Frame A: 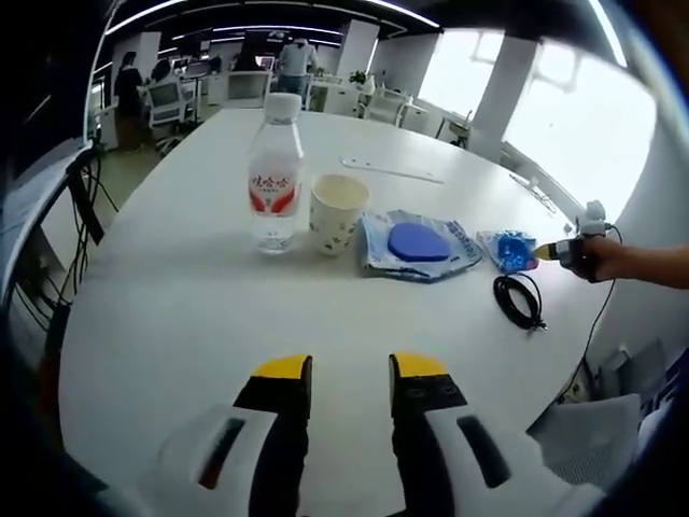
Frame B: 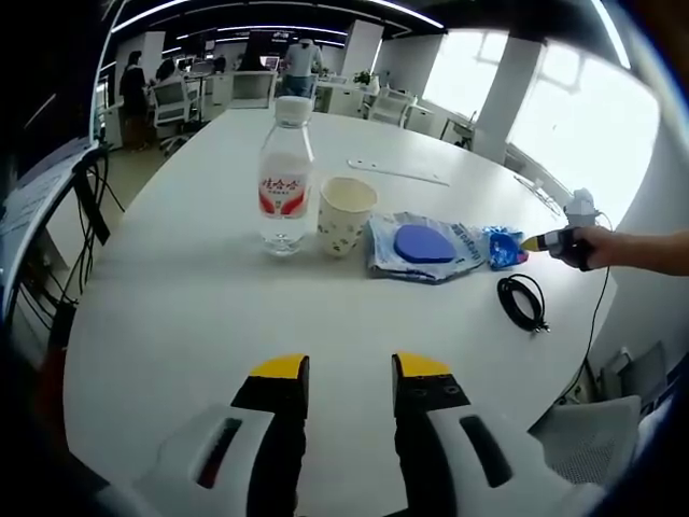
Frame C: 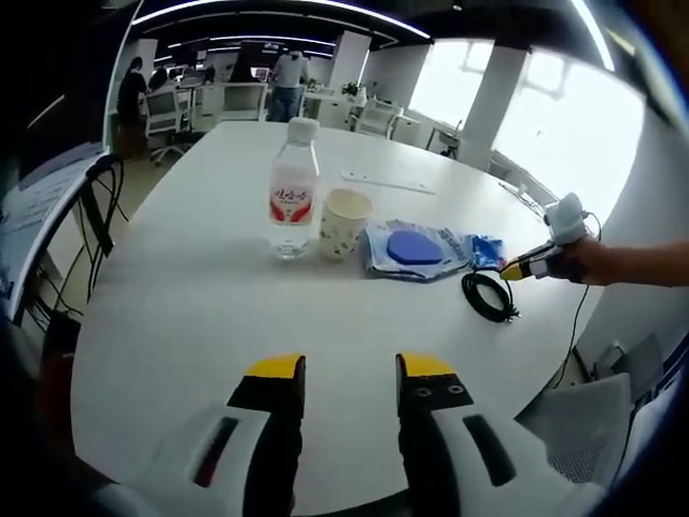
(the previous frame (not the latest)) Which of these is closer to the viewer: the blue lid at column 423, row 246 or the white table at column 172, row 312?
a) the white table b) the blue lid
a
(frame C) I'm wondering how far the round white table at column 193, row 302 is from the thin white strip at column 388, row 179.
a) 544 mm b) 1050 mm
a
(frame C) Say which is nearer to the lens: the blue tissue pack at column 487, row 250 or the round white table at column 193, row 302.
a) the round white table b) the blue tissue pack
a
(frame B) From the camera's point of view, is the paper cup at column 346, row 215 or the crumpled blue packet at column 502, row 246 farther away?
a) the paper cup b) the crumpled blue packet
b
